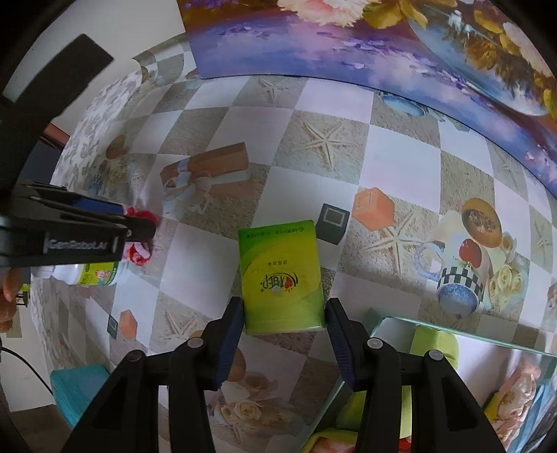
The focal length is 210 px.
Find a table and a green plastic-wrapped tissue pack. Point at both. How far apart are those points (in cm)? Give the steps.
Table: pixel (400, 153), depth ≈ 14.0 cm
Green plastic-wrapped tissue pack: pixel (280, 275), depth ≈ 11.7 cm
Gap in the image plane ≈ 13.0 cm
Depth gap = 14.0 − 11.7 = 2.3 cm
Straight-line distance = √(gap in the image plane² + depth gap²) = √(13.0² + 2.3²) = 13.2 cm
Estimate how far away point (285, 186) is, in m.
0.15
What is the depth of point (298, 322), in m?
0.11
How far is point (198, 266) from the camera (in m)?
0.16
